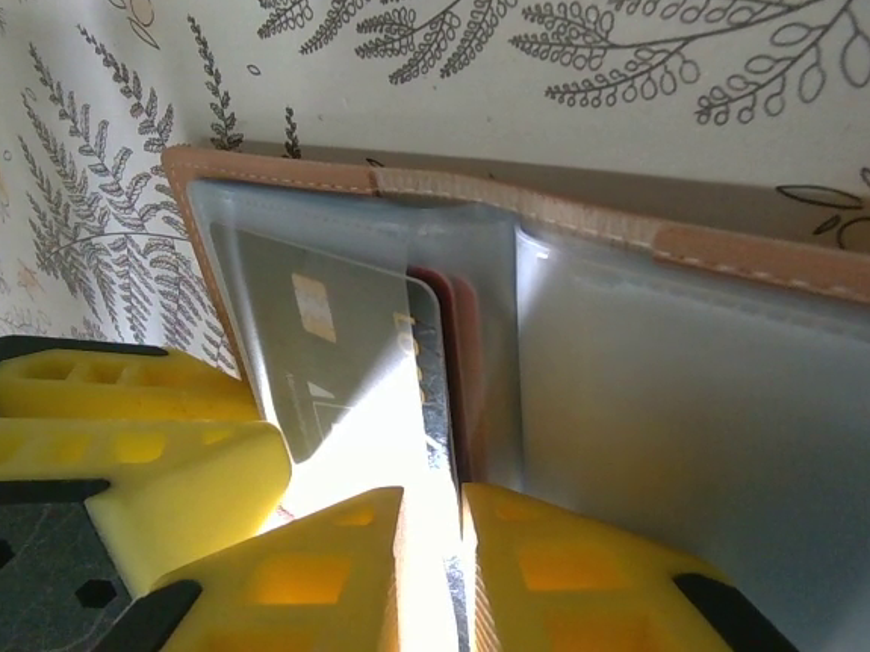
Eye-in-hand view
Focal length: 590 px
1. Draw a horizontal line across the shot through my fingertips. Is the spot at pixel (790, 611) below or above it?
In the shot, the spot at pixel (790, 611) is below the fingertips.
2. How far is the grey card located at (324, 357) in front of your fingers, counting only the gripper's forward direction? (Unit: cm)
2.1 cm more.
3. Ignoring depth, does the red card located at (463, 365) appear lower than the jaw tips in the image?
No.
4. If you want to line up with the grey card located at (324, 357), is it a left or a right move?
Easy: left.
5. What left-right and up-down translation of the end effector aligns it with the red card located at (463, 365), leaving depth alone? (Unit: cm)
Jog 0.4 cm right and 2.5 cm up.
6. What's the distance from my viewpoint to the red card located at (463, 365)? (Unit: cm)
Somewhere near 8.6 cm.
